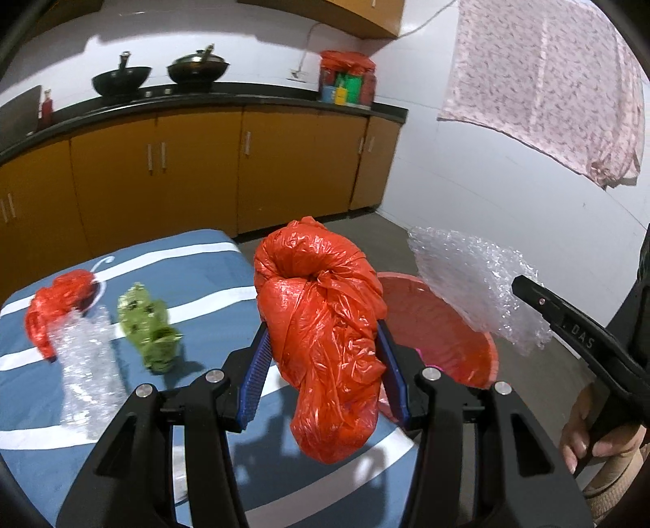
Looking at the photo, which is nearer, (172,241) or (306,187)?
(172,241)

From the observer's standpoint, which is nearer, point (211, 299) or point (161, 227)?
point (211, 299)

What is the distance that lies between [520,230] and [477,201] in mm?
325

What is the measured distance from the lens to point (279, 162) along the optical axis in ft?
3.756

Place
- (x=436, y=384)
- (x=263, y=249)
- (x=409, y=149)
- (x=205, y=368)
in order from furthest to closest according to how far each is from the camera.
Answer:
1. (x=409, y=149)
2. (x=205, y=368)
3. (x=263, y=249)
4. (x=436, y=384)

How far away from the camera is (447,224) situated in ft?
4.959

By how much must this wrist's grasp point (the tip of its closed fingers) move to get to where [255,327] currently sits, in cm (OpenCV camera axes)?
(-8.4, 4.1, 15.7)

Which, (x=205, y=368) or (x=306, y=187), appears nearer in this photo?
(x=205, y=368)

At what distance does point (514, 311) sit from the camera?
16.2 cm

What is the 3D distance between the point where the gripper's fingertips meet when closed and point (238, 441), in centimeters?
15.5

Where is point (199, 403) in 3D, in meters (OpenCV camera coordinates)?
(-0.037, 0.041, 0.058)

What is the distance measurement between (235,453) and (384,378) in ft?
0.573

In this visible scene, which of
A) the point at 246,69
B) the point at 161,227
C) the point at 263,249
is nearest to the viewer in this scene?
the point at 263,249

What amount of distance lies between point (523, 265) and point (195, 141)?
1.076m

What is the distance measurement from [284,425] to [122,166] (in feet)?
3.321

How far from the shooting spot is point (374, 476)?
0.163 m

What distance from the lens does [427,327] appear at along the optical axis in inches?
17.45

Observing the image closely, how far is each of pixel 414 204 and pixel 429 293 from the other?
1390 mm

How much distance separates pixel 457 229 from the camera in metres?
1.465

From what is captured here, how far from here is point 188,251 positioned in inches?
14.84

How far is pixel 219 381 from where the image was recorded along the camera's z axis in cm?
6.9

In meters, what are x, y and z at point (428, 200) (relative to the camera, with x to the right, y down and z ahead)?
(0.705, -0.434, 1.561)

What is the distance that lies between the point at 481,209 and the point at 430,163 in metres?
0.454

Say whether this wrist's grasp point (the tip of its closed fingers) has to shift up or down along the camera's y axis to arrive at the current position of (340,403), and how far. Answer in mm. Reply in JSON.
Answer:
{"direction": "down", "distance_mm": 19}

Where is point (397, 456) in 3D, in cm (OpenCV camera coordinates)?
(7.0, 18.5, 18.1)

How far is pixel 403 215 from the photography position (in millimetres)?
1756

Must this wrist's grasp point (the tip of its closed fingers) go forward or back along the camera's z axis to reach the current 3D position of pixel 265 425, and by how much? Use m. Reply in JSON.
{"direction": "forward", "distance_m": 0.065}
